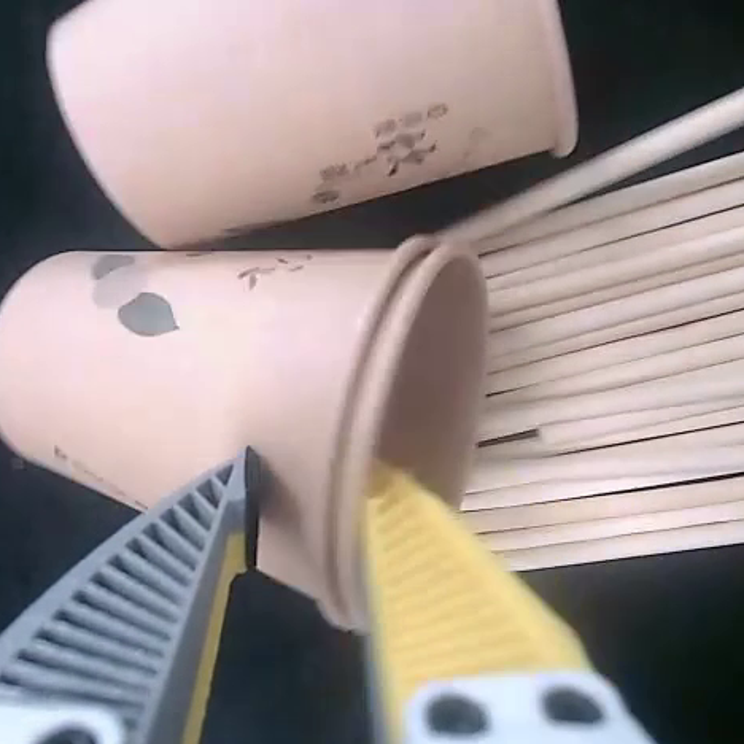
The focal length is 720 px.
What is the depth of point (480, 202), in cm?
18.2
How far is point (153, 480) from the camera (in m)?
0.145
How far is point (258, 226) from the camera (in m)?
0.155
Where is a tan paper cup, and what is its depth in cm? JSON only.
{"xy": [221, 115], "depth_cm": 13.8}
